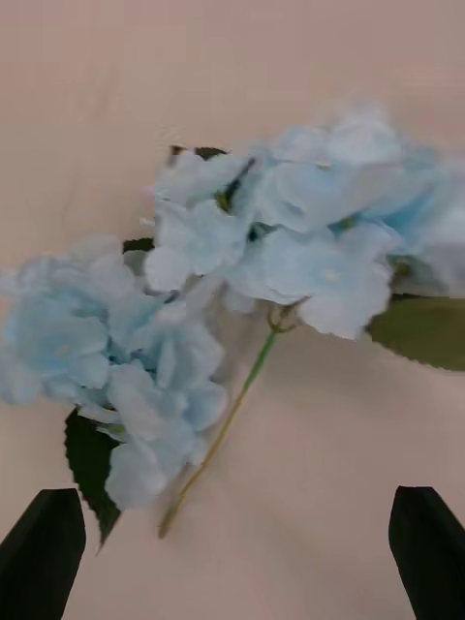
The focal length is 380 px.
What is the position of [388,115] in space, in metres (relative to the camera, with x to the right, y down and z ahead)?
(0.087, -0.106, 0.204)

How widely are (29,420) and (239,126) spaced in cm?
29.1

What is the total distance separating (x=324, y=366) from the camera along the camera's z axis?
0.24 m

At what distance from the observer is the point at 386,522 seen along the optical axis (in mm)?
236

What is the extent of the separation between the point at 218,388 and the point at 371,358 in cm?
9.2

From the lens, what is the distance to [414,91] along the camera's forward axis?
7.84 inches

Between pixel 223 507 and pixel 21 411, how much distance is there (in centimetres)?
19.3

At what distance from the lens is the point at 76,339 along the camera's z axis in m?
0.20

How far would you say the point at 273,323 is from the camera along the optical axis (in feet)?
0.80

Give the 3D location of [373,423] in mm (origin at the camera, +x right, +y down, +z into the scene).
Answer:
(88, 68, 230)

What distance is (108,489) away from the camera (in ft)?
0.68

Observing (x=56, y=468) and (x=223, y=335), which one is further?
(x=56, y=468)

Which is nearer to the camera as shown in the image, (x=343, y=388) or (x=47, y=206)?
(x=343, y=388)

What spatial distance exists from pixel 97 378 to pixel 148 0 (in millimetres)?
238

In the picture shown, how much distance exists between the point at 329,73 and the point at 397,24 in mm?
39

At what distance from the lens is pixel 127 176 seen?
0.26 m

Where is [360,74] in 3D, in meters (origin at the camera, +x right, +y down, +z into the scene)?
(0.073, -0.130, 0.206)

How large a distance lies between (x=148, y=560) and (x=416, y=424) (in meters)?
0.24

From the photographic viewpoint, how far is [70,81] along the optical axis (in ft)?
0.88

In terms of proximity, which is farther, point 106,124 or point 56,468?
point 56,468

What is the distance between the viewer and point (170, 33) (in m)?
0.24
